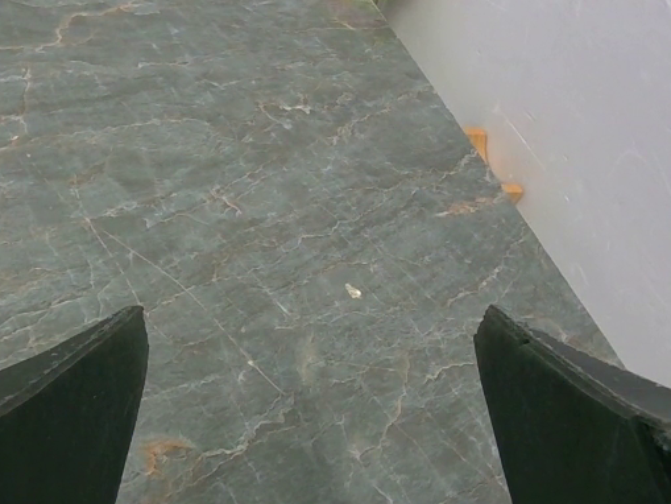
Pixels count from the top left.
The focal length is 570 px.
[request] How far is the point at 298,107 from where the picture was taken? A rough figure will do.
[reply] 38 centimetres
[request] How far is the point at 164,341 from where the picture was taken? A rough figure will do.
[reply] 24 centimetres
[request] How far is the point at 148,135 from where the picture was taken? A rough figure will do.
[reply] 32 centimetres
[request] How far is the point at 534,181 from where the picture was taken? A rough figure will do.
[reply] 44 centimetres
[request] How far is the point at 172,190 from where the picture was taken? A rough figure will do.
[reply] 30 centimetres
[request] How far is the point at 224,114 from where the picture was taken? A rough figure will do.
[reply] 35 centimetres
